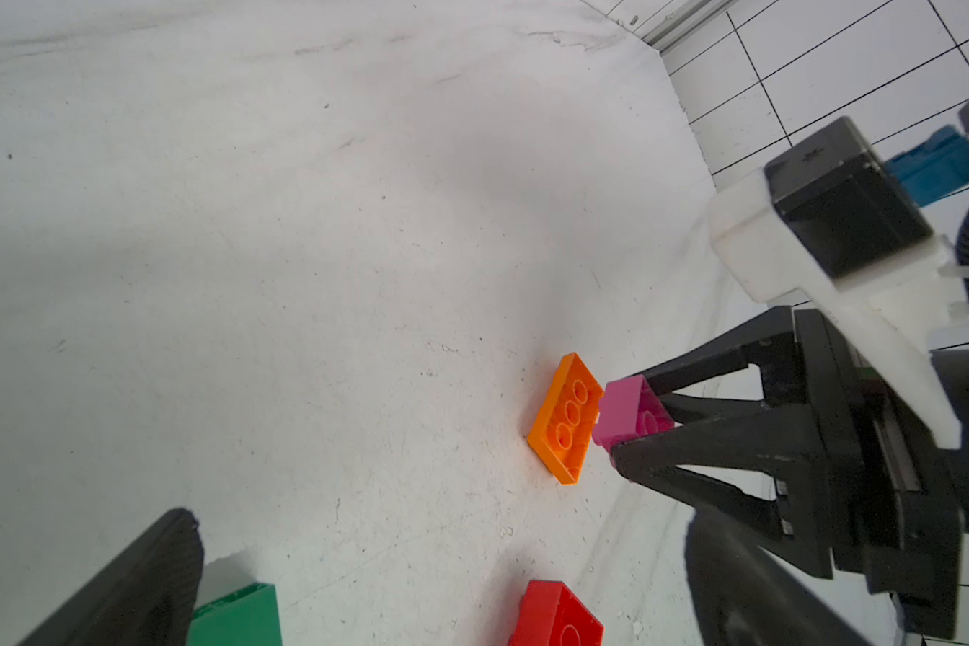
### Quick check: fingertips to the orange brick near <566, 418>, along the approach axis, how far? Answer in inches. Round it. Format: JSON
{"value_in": 5}

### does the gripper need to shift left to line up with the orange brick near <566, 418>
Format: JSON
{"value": false}

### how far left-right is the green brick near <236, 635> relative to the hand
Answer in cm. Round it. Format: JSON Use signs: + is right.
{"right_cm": -6}

